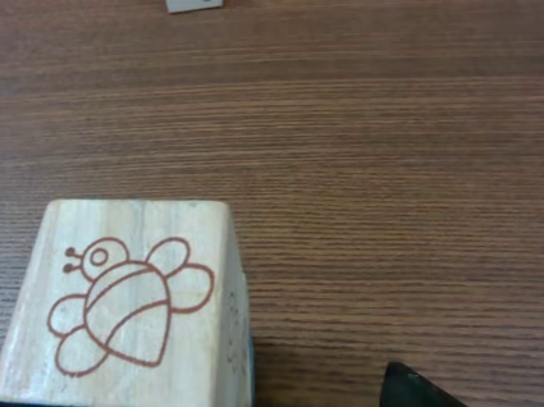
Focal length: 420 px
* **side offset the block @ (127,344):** Left by 0.014 m
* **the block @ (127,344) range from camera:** 0.057 m
